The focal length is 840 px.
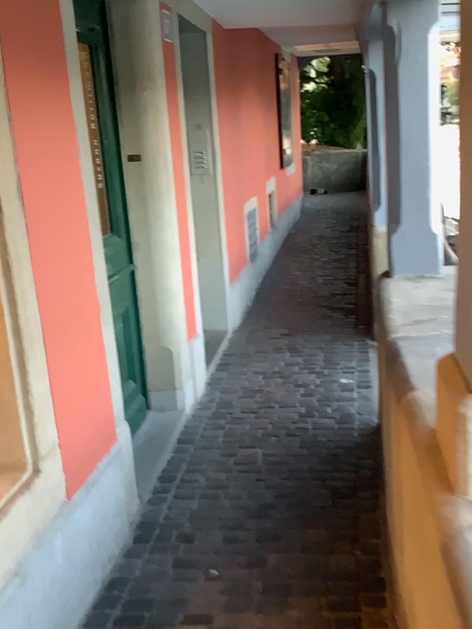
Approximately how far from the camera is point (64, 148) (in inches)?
102

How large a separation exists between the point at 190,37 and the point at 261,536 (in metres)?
3.08

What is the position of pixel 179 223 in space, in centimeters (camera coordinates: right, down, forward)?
(-30, -47, 448)

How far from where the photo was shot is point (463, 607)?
117 cm

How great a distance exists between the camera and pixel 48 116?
2517mm

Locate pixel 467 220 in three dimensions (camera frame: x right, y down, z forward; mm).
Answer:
(396, -162, 1438)

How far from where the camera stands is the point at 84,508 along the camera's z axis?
2.57 meters

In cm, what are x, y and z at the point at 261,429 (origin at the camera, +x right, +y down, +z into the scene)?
(12, 55, 400)

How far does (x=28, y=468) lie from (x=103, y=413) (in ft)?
2.17

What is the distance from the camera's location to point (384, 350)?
254 centimetres

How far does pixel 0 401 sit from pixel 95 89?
2.05 m

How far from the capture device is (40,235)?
2.38 meters

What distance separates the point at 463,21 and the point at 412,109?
2.24m

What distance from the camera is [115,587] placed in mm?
2626

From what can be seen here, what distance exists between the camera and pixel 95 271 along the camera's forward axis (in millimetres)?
2934

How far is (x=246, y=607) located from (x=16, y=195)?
134 cm

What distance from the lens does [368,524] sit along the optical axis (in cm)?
296
